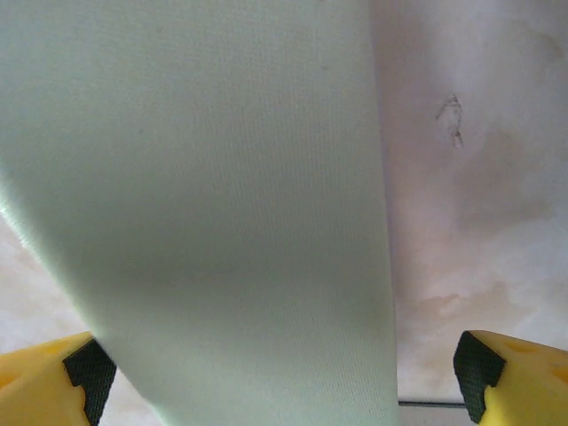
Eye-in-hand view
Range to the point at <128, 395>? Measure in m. 0.166
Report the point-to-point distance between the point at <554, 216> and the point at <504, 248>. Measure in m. 0.019
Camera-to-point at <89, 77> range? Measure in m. 0.076
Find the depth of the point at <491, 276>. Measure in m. 0.134
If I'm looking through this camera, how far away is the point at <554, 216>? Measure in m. 0.121
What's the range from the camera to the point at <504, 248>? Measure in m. 0.127
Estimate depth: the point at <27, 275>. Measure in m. 0.124
